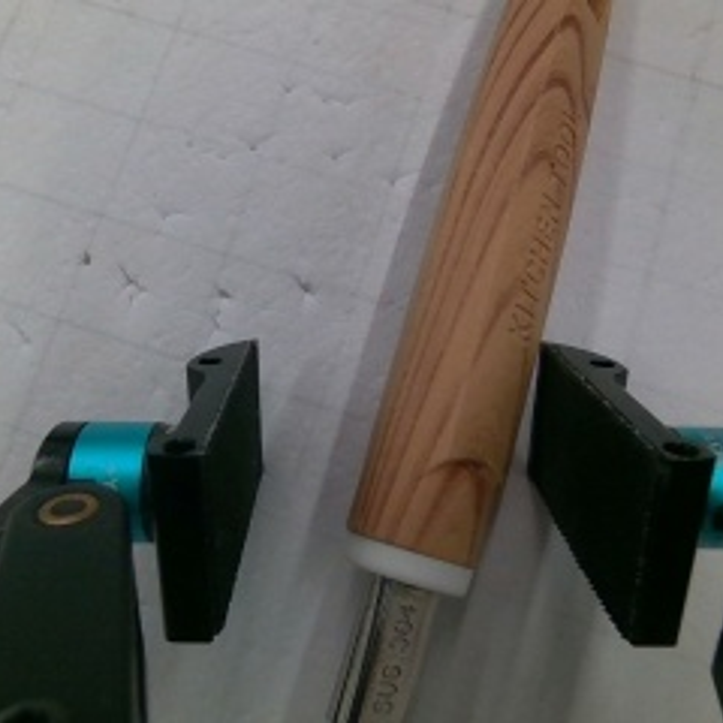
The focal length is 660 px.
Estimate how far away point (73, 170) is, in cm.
11.7
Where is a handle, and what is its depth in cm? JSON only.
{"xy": [435, 474], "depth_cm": 8.6}
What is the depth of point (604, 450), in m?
0.076
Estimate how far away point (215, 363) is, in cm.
8.7
